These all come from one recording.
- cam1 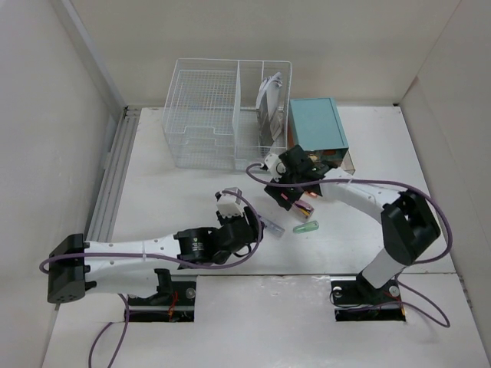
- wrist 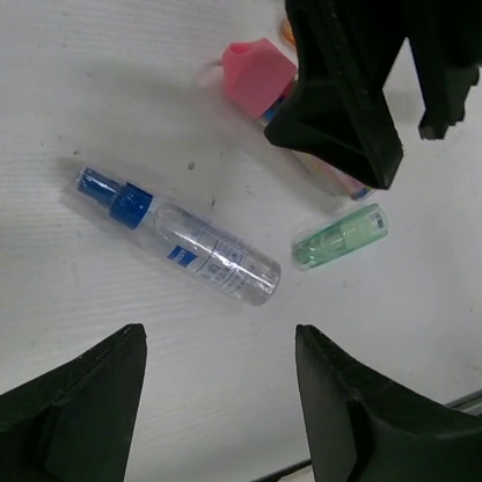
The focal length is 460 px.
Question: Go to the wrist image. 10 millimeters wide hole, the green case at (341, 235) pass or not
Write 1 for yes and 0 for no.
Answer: 0

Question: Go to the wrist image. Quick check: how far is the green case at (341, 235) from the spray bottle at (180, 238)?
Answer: about 131 millimeters

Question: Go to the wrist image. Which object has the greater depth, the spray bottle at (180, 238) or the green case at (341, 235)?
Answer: the green case

